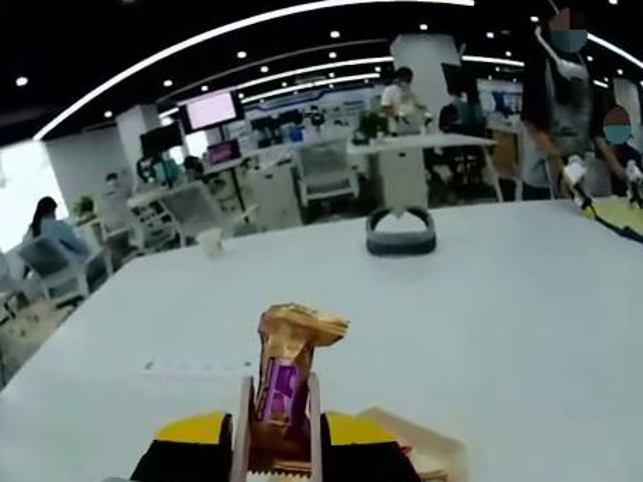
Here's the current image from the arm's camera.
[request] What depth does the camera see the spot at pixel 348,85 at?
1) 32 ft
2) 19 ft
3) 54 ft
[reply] 2
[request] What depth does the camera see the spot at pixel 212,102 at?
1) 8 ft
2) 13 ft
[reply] 1
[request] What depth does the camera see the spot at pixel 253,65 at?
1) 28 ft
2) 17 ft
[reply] 2
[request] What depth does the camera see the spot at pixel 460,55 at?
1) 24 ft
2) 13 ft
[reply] 2
